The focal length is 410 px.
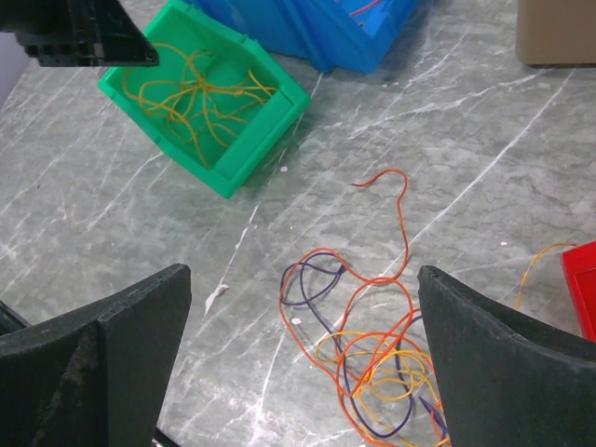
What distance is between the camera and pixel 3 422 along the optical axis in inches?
2.50

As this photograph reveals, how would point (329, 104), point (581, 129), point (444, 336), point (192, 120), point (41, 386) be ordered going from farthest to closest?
1. point (192, 120)
2. point (329, 104)
3. point (581, 129)
4. point (444, 336)
5. point (41, 386)

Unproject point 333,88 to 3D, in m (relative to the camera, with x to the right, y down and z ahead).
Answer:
(0.035, -0.132, 0.394)

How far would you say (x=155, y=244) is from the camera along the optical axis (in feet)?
1.38

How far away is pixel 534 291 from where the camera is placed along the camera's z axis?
271 millimetres

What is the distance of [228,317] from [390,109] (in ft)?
0.77

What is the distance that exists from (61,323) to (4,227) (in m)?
0.54

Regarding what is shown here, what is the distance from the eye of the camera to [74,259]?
1.510 feet

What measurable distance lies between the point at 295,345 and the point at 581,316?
20.1cm

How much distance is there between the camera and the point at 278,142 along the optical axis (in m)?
0.40

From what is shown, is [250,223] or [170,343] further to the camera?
[250,223]

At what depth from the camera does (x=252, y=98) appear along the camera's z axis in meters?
0.43

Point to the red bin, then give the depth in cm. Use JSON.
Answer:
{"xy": [595, 276], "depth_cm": 22.5}

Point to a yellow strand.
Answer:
(533, 262)

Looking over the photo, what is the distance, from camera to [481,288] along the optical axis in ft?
0.94

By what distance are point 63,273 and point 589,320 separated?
1.610 feet

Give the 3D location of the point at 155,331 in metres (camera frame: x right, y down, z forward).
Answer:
(-0.041, 0.031, 0.119)

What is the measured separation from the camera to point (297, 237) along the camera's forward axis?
0.36 metres

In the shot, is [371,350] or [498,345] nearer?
[498,345]
